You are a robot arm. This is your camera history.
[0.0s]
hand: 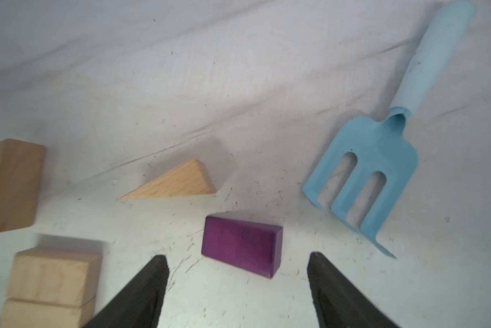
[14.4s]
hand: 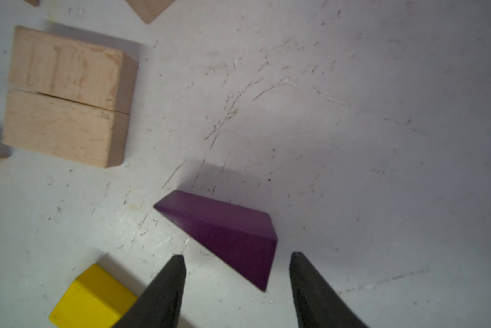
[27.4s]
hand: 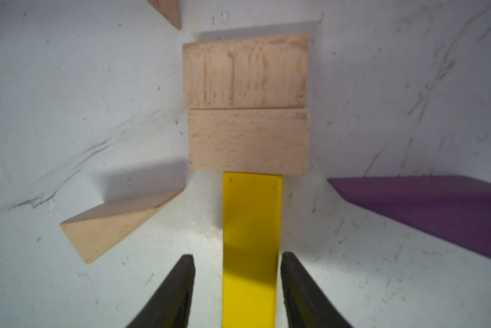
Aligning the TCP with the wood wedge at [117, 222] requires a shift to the left.
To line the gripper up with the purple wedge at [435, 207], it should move 3 inches right and 2 inches up.
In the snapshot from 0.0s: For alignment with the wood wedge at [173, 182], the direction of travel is left.
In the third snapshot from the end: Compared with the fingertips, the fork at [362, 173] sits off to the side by 4 inches right.
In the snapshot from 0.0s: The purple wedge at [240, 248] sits 2 inches from the gripper's fingertips.
